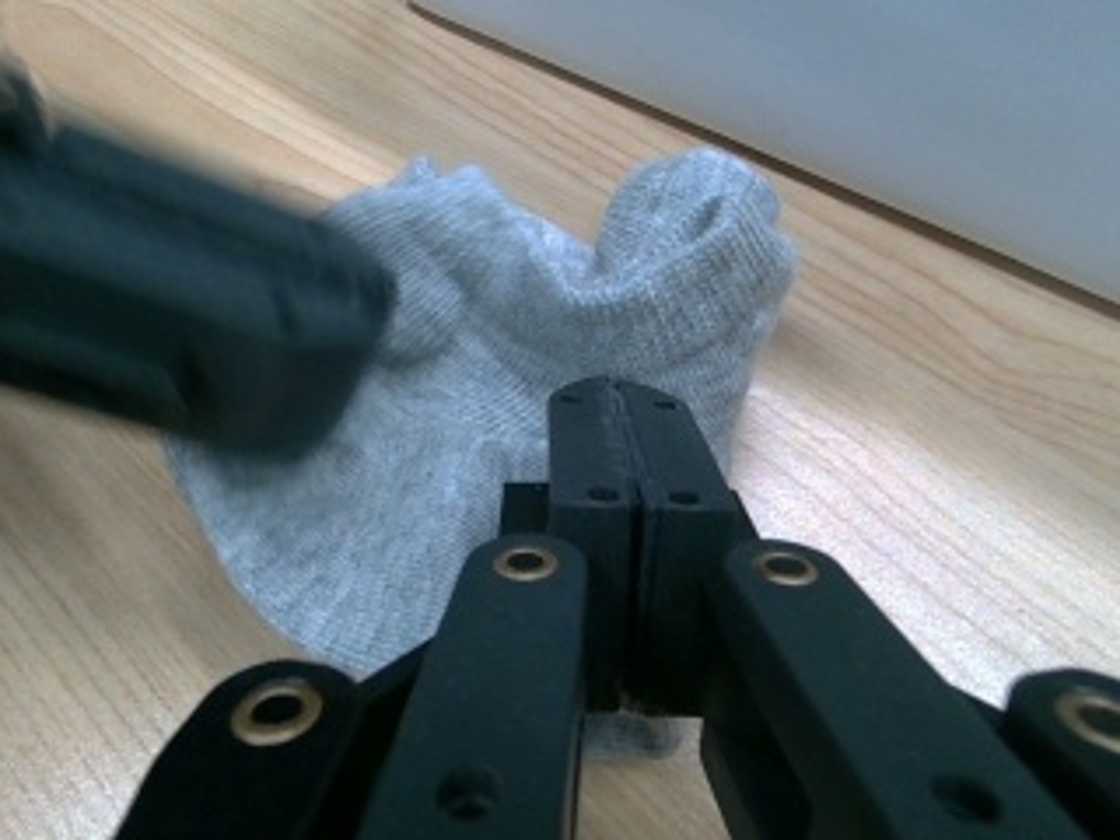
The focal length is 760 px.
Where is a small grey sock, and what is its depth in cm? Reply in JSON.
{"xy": [344, 530], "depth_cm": 10.0}
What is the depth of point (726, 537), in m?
0.073
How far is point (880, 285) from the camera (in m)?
0.141
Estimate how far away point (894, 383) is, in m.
0.129
